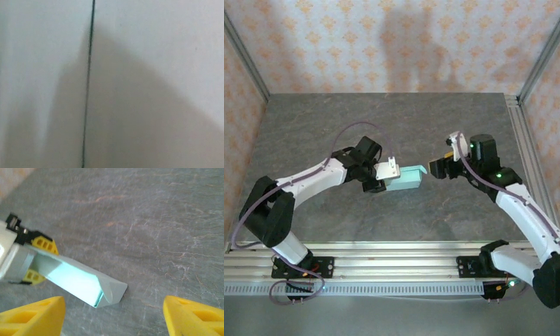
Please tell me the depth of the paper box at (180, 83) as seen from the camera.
approx. 2.5 inches
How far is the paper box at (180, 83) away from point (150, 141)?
approx. 0.5 inches
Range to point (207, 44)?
approx. 2.5 inches
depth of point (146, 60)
approx. 2.6 inches
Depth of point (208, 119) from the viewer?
approx. 2.4 inches
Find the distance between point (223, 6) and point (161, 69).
approx. 0.7 inches
